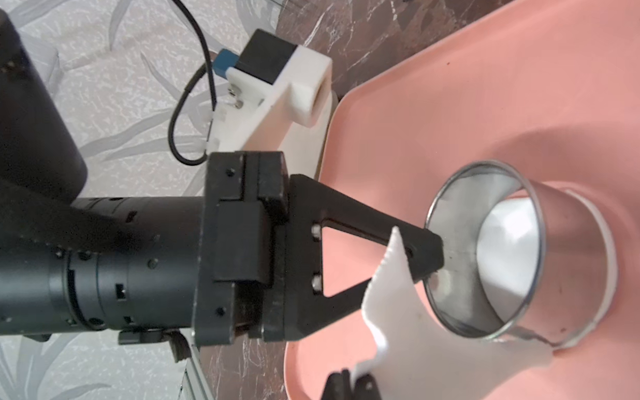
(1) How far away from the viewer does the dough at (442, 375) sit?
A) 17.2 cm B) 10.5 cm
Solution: B
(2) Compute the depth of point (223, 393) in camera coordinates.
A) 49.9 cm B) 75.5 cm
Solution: A
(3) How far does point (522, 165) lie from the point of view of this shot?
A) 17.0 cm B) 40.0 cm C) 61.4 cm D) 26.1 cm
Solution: A
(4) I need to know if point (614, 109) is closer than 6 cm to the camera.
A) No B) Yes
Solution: A
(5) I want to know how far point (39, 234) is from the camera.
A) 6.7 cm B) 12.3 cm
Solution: B
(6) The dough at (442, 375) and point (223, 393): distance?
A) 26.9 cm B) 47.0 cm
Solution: B
